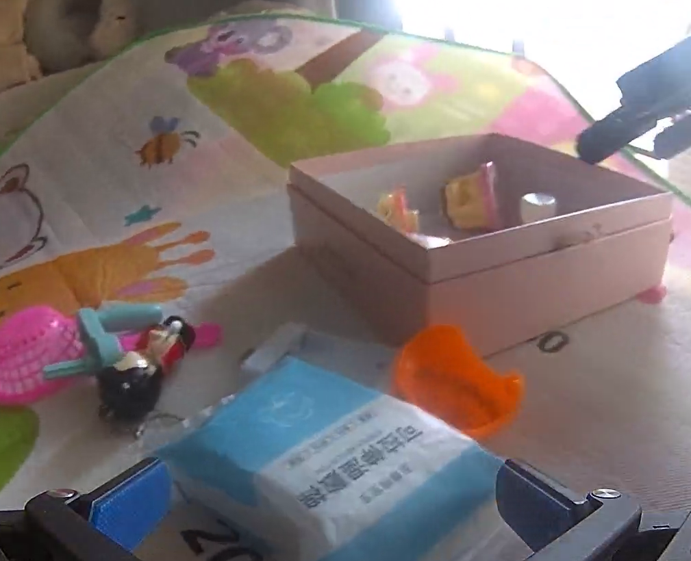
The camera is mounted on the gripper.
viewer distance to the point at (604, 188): 0.329 meters
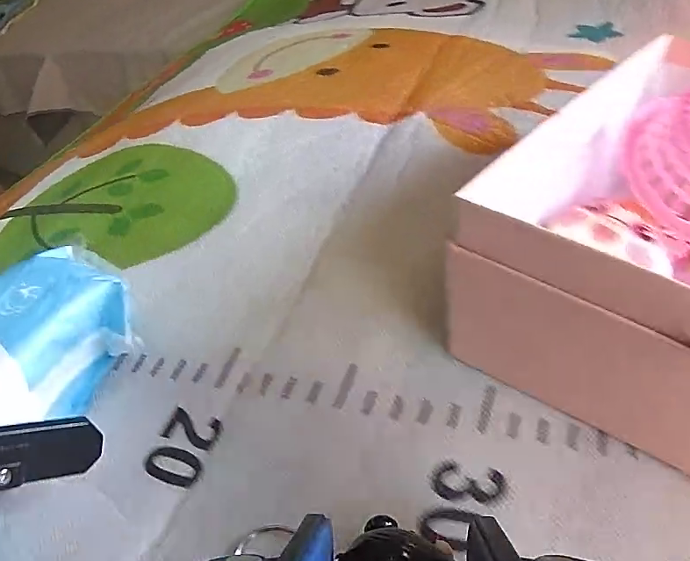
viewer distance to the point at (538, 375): 0.204 meters
